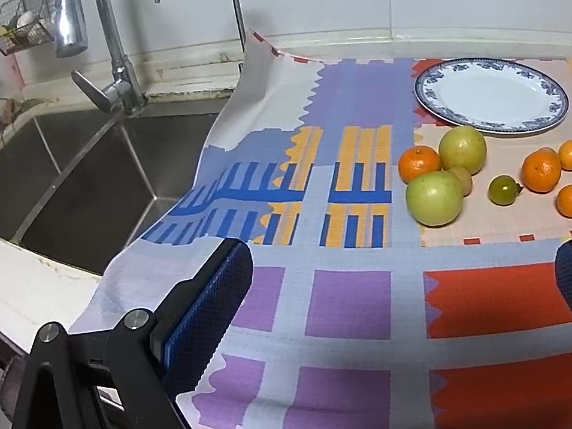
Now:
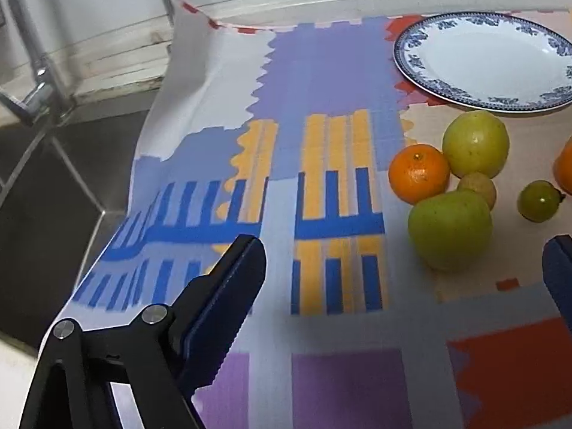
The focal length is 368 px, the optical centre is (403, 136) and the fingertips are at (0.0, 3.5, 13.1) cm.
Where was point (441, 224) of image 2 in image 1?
[426, 190]
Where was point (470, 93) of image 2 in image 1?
[468, 118]
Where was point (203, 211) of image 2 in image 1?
[262, 181]
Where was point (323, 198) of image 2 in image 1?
[351, 179]
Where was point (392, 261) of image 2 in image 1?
[393, 219]
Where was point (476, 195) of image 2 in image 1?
[455, 180]
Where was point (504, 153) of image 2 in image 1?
[482, 156]
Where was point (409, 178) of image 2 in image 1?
[411, 165]
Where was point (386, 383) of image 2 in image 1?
[376, 293]
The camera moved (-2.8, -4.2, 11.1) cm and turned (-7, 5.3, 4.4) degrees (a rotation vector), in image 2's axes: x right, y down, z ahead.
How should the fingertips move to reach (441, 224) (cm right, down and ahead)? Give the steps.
In image 1: (426, 190)
Lens distortion: small
With the camera's turn undone = (426, 190) rotated by (7, -5.3, -4.4) degrees = (394, 144)
Disparity in y = 144 − 224 = -80 px
Pixels from centre = 144 − 136 = 8 px
Depth = (focal length × move down − pixels from centre × move ahead) / disparity = (368 × (-4.2) − 8 × 11.1) / (-80) = (-1545.6 − 88.8) / (-80) = -1634.4 / (-80) = 20.4 cm
Right of the camera = (x − centre x) × depth / focal length = (441 − 403) × 20.4 / 368 = 2.1 cm
Down from the camera = (y − centre y) × depth / focal length = (224 − 136) × 20.4 / 368 = 4.9 cm
Offset = (right, down, depth) − fingertips = (2.1, 4.9, 20.4) − (0.0, 3.5, 13.1) = (2.1, 1.4, 7.3) cm
If I closed now, would that point be between the fingertips? no
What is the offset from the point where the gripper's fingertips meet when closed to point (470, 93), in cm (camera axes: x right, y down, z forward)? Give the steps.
In image 1: (468, 118)
Lens distortion: small
With the camera's turn undone = (468, 118) rotated by (7, -5.3, -4.4) degrees = (431, 69)
Disparity in x = 431 − 470 = -39 px
Pixels from centre = 431 − 403 = 28 px
Depth = (focal length × move right − pixels from centre × move ahead) / disparity = (368 × (-2.8) − 28 × 11.1) / (-39) = (-1030.4 − 310.8) / (-39) = -1341.2 / (-39) = 34.4 cm
Right of the camera ≈ 6.4 cm
Down from the camera ≈ -4.1 cm
Offset = (right, down, depth) − fingertips = (6.4, -4.1, 34.4) − (0.0, 3.5, 13.1) = (6.4, -7.6, 21.3) cm
If I closed now, would that point be between the fingertips? no
